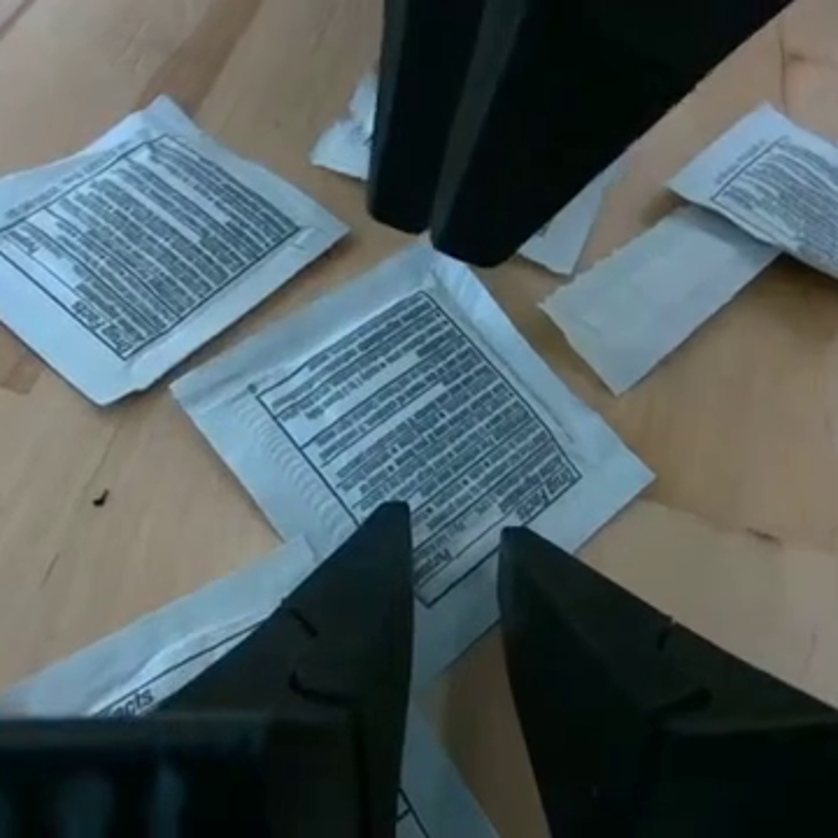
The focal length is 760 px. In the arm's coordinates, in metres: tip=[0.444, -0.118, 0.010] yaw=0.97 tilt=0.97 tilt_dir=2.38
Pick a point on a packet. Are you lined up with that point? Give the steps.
Packet: pixel (413, 420)
Spot straight below the gripper: (453, 556)
Gap right in the image: about -0.006 m
Gap up in the image: about 0.023 m
Image right, in the arm's axes = (cos(yaw), sin(yaw)) = (cos(0.97), sin(0.97)) = (0.565, 0.825)
Image up, in the arm's axes = (-sin(yaw), cos(yaw)) = (-0.825, 0.565)
Move = gap right * image right + gap up * image up = -0.006 * (0.565, 0.825) + 0.023 * (-0.825, 0.565) = (-0.022, 0.008) m
Target = tip + move = (0.444, -0.118) + (-0.022, 0.008) = (0.422, -0.110) m
Length of the move = sqrt((-0.022)^2 + 0.008^2) = 0.023 m
Lined up (within 0.02 m)? 0.023 >= 0.02, so no
